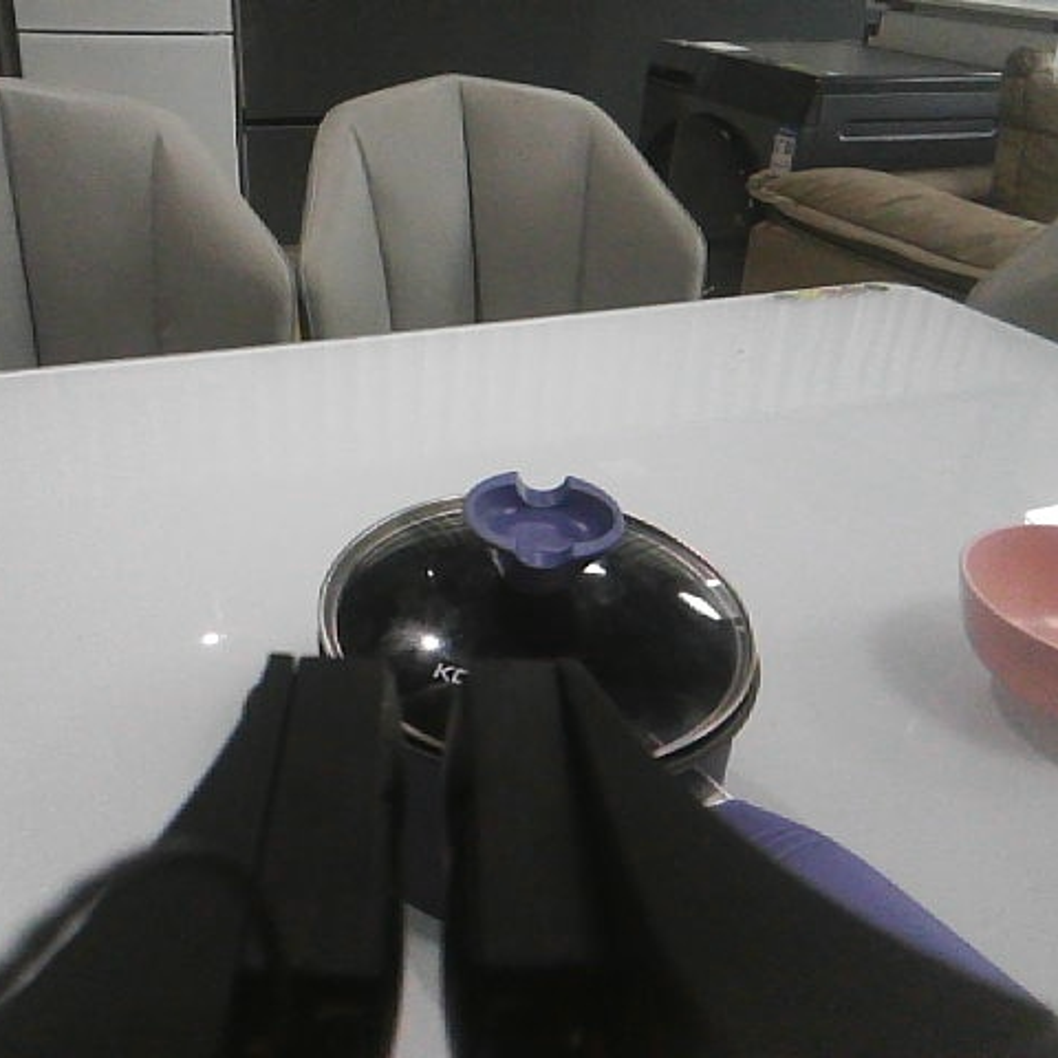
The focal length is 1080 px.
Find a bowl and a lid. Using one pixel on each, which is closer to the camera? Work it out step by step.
Bowl: at (1048, 589), depth ~ 56.7 cm
Lid: at (552, 596), depth ~ 40.9 cm
Depths: 40.9 < 56.7
Closer: lid
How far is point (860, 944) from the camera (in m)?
0.067
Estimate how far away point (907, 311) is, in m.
1.058
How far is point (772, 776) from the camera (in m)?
0.485
